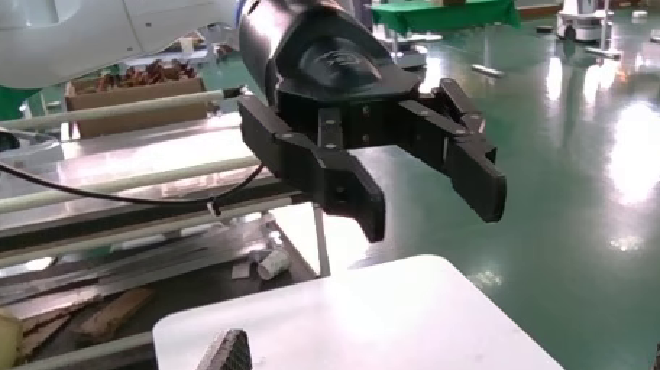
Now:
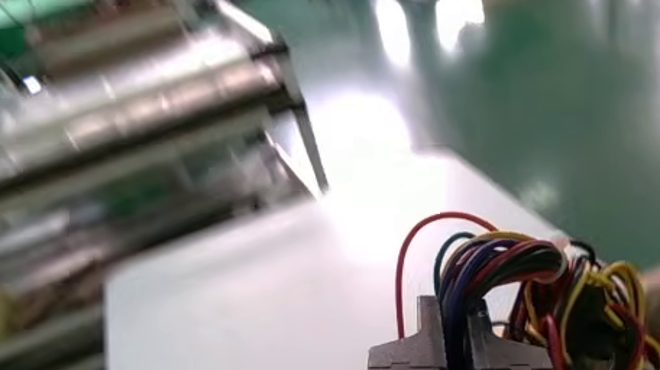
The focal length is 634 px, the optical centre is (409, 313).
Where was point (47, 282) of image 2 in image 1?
[54, 314]
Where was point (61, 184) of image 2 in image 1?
[106, 235]
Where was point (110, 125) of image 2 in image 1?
[155, 189]
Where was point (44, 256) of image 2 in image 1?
[51, 290]
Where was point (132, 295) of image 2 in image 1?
[176, 341]
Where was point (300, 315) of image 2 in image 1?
out of view
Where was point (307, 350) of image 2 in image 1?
out of view
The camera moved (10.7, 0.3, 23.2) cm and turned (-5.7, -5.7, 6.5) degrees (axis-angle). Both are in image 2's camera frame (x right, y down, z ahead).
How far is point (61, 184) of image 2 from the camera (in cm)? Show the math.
Match in image 1: (106, 235)
Lens distortion: small
With the camera's turn undone = (106, 235) rotated by (5.7, 5.7, -6.5) degrees = (166, 205)
Shift in x = 166 - 61 = 105 px
Pixels from centre = 166 - 409 = -243 px
Depth = (focal length · move right - pixels from centre · move ahead) / shift = (634 · 10.7 - (-243) · 23.2) / 105 = (6783.8 - (-5637.6)) / 105 = 12421.4 / 105 = 118.3 cm
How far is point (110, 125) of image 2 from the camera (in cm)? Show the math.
Match in image 1: (155, 189)
Lens distortion: small
With the camera's turn undone = (155, 189) rotated by (5.7, 5.7, -6.5) degrees = (205, 154)
Shift in x = 205 - 110 = 95 px
Pixels from centre = 205 - 409 = -204 px
Depth = (focal length · move right - pixels from centre · move ahead) / shift = (634 · 10.7 - (-204) · 23.2) / 95 = (6783.8 - (-4732.8)) / 95 = 11516.6 / 95 = 121.2 cm
